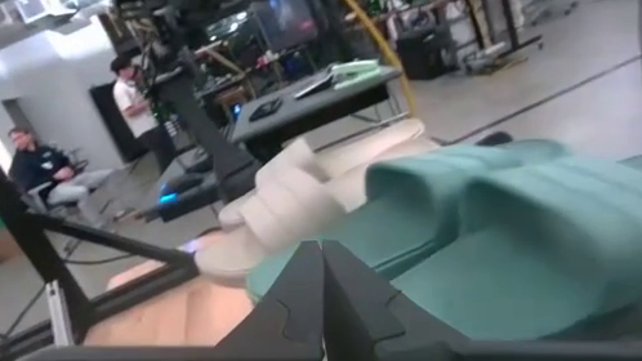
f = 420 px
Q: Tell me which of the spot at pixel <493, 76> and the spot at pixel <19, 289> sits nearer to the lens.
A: The spot at pixel <19, 289>.
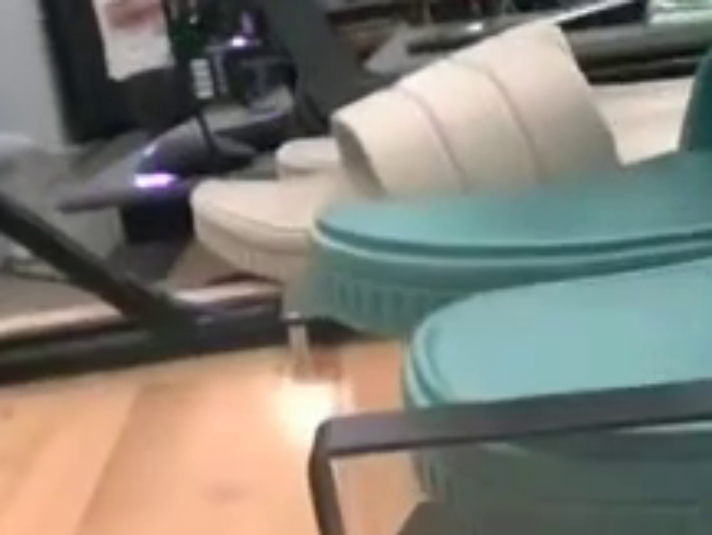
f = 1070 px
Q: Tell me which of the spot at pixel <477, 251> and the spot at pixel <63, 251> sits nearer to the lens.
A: The spot at pixel <477, 251>.
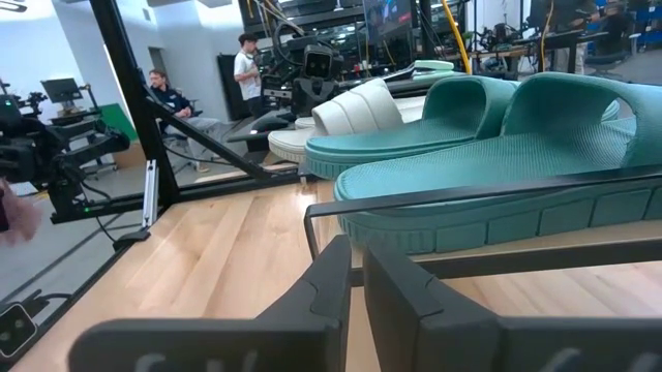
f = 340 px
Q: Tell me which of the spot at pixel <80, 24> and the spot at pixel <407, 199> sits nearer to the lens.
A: The spot at pixel <407, 199>.
